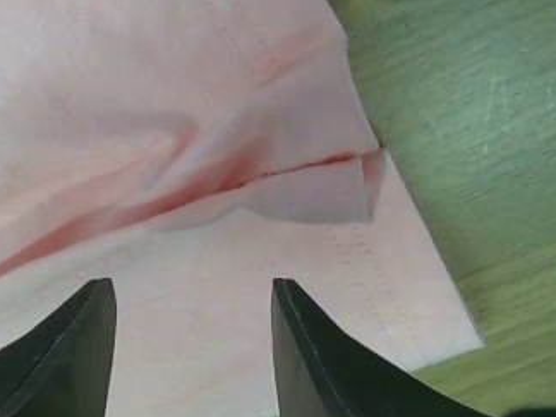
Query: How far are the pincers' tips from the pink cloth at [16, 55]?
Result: 8.9 cm
